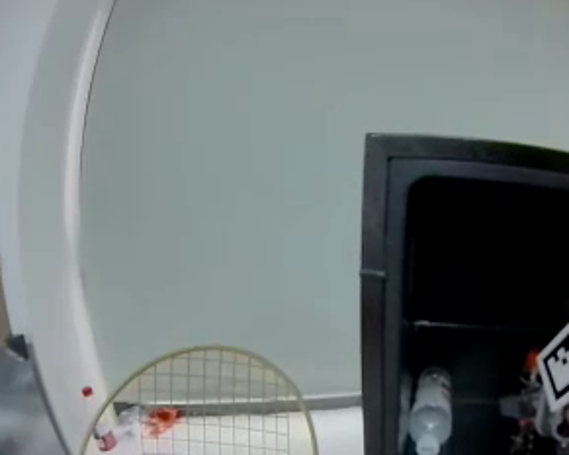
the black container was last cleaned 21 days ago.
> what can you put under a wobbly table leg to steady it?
a folded piece of cardboard
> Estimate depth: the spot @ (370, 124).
Approx. 83.6 centimeters
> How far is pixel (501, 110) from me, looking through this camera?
Approx. 77.5 centimeters
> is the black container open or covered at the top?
it's open at the top, so you can see inside.
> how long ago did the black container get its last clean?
it was last cleaned 21 days ago.
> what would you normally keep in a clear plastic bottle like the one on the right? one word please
liquid
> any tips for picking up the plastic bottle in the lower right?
grip it gently around the middle
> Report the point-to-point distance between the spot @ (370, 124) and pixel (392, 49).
Approx. 24.4 centimeters
